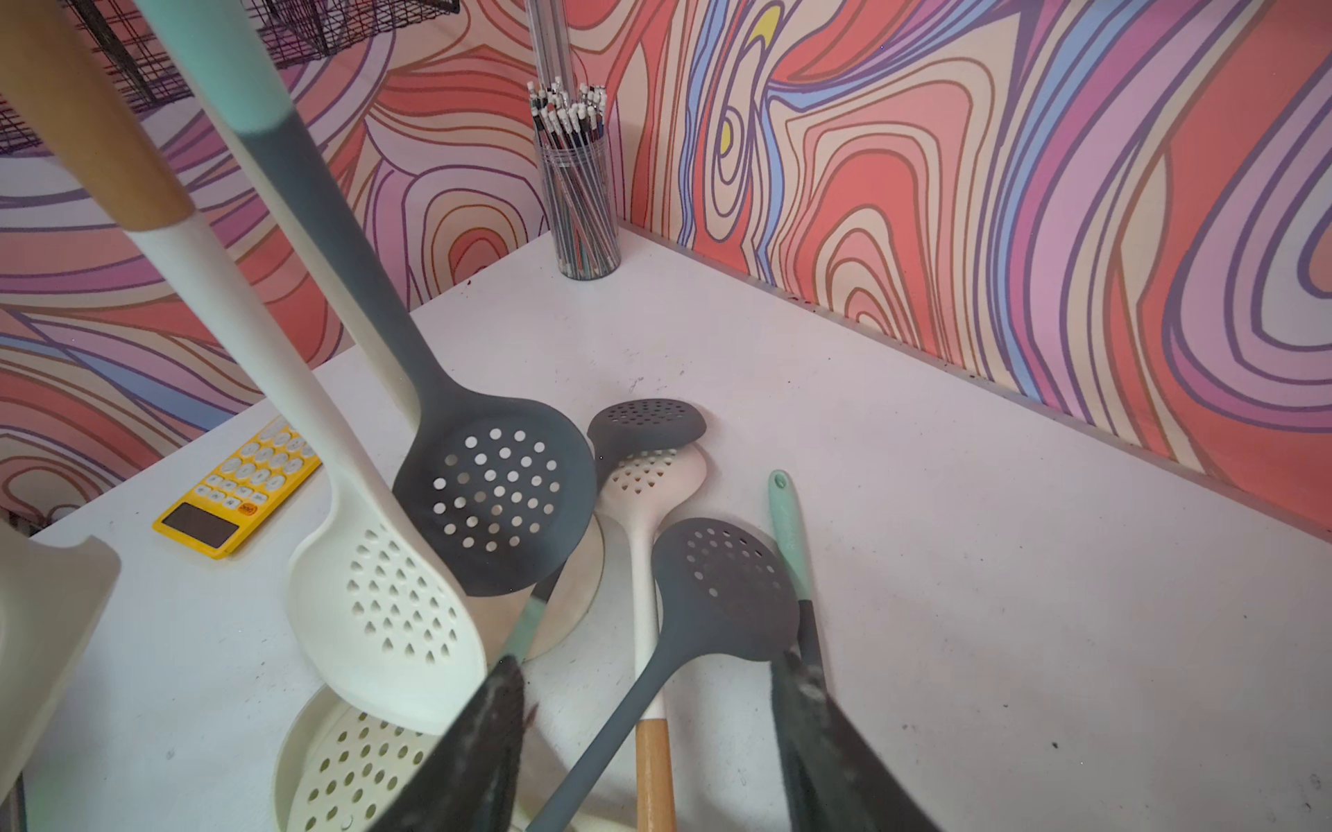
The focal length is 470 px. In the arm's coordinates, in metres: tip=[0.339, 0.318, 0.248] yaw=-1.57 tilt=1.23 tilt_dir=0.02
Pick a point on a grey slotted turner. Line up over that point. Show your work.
Grey slotted turner: at (728, 593)
Where the gripper would land: (661, 809)
Error right in the picture ≈ 0.043 m
Error up in the picture ≈ 0.097 m
Picture right, in the arm's axes = (cos(yaw), sin(yaw)) = (cos(-1.57), sin(-1.57)) = (0.001, -1.000)
Picture up, in the arm's axes = (-sin(yaw), cos(yaw)) = (1.000, 0.001)
Move = error right × picture right + error up × picture up = 0.043 × (0.001, -1.000) + 0.097 × (1.000, 0.001) = (0.097, -0.043) m
New position = tip + move = (0.339, 0.318) + (0.097, -0.043) = (0.436, 0.275) m
Length of the move = √(0.097² + (-0.043)²) = 0.106 m
Lined up already (within 0.02 m)? 0.106 ≥ 0.02, so no
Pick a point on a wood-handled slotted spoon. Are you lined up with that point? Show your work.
Wood-handled slotted spoon: at (386, 634)
Where the gripper would land: (661, 809)
Error right in the picture ≈ -0.137 m
Error up in the picture ≈ 0.058 m
Picture right, in the arm's axes = (cos(yaw), sin(yaw)) = (cos(-1.57), sin(-1.57)) = (0.001, -1.000)
Picture up, in the arm's axes = (-sin(yaw), cos(yaw)) = (1.000, 0.001)
Move = error right × picture right + error up × picture up = -0.137 × (0.001, -1.000) + 0.058 × (1.000, 0.001) = (0.058, 0.137) m
New position = tip + move = (0.339, 0.318) + (0.058, 0.137) = (0.397, 0.455) m
Length of the move = √(0.058² + 0.137²) = 0.149 m
Lined up (within 0.02 m)? 0.149 ≥ 0.02, so no
